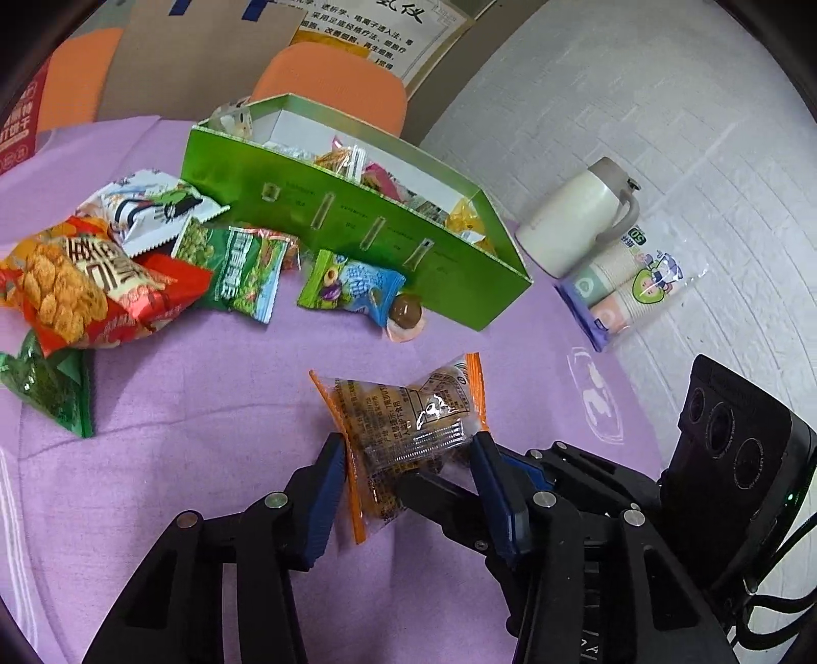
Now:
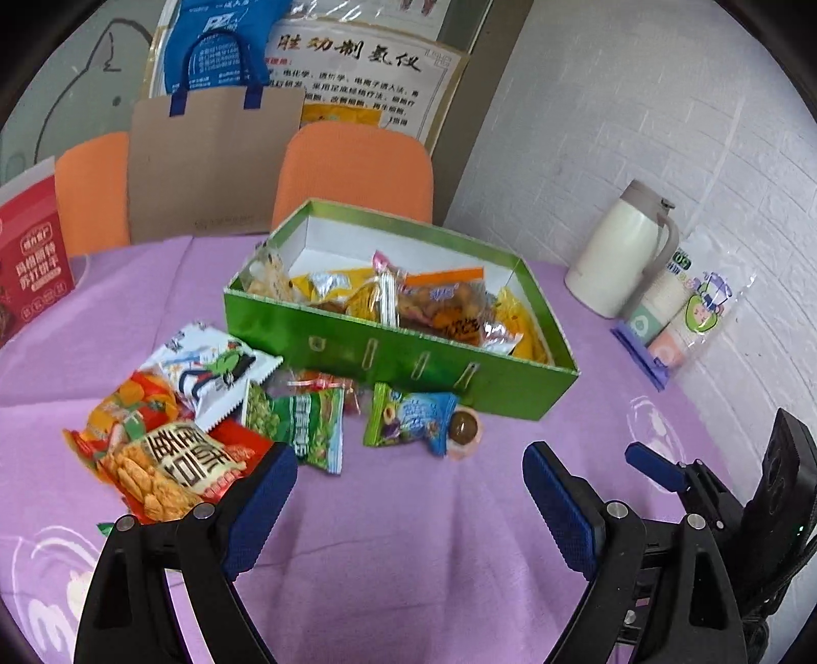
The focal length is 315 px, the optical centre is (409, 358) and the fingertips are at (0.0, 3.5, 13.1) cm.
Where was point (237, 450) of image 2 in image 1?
[159, 275]
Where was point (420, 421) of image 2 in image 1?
[365, 284]
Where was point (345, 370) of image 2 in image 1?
[292, 230]
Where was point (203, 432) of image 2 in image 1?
[127, 256]
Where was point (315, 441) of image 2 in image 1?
[247, 281]
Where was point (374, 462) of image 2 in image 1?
[305, 324]
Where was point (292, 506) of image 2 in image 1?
[206, 355]
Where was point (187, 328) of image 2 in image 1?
[139, 171]
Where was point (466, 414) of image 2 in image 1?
[412, 297]
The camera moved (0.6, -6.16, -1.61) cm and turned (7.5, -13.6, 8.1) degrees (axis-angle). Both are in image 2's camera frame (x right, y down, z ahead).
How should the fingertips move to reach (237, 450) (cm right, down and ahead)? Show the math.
In image 1: (159, 275)
Lens distortion: too large to triangulate
Estimated depth: about 15.8 cm
Right of the camera: about -10.1 cm
Down from the camera: about 5.3 cm
From the fingertips = (right, down, depth) - fingertips = (-10.1, 5.3, 15.8) - (0.0, 3.5, 13.1) = (-10.1, 1.8, 2.7) cm
Is that point where the fingertips would close? no
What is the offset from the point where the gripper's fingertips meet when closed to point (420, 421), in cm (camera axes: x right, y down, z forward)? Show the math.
In image 1: (365, 284)
Lens distortion: small
With the camera's turn undone = (365, 284) rotated by (-7.5, 13.6, -8.1) degrees = (433, 328)
Shift in y = 328 - 421 = -93 px
Pixels from centre = 328 - 358 = -30 px
Depth = (focal length * move down - pixels from centre * move ahead) / shift = (315 * (-6.16) - (-30) * (-1.61)) / (-93) = (-1940.4 - 48.3) / (-93) = -1988.7 / (-93) = 21.4 cm
Right of the camera = (x - centre x) * depth / focal length = (420 - 409) * 21.4 / 315 = 0.7 cm
Down from the camera = (y - centre y) * depth / focal length = (421 - 358) * 21.4 / 315 = 4.3 cm
From the fingertips = (right, down, depth) - fingertips = (0.7, 4.3, 21.4) - (0.0, 3.5, 13.1) = (0.7, 0.8, 8.3) cm
Is that point where the fingertips would close? no
